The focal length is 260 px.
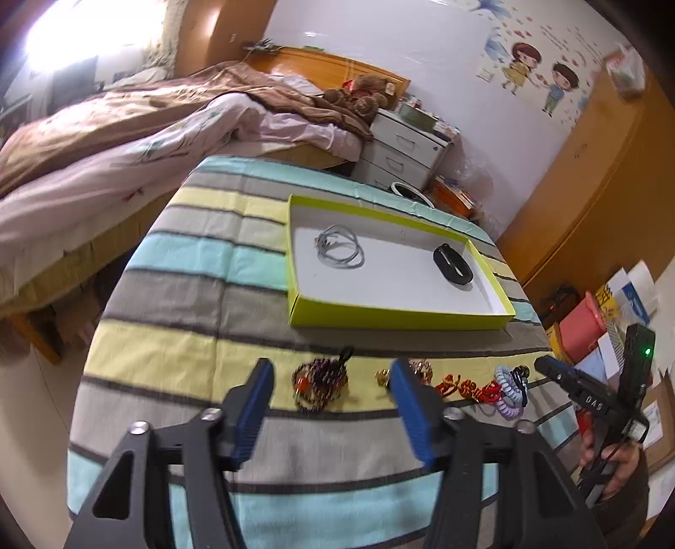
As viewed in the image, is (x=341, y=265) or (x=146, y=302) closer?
(x=146, y=302)

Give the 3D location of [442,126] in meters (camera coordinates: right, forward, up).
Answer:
(0.611, 1.144, 0.959)

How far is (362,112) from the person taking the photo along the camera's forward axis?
1.085 meters

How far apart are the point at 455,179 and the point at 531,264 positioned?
0.784 m

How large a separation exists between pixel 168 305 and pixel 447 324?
25.1 cm

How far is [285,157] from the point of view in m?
0.836

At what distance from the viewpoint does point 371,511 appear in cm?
12.5

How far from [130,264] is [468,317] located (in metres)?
0.326

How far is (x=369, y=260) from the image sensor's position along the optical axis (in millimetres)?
285

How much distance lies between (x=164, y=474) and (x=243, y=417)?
0.118 feet

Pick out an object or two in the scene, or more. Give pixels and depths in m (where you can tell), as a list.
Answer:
- silver necklace (340,251)
- striped table (190,295): 0.178 m
- purple bead bracelet (321,382)
- lime-green tray (392,316): 0.210 m
- black band (454,264)
- bed (127,126)

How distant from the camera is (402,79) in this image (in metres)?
1.176

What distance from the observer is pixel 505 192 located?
4.373 feet

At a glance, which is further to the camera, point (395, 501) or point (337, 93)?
point (337, 93)

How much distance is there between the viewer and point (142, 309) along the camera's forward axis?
15.5 centimetres

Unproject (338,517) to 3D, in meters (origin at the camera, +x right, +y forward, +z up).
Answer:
(0.002, 0.117, -0.137)

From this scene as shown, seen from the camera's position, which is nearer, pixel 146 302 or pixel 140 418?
pixel 140 418

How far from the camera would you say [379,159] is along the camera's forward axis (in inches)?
48.39
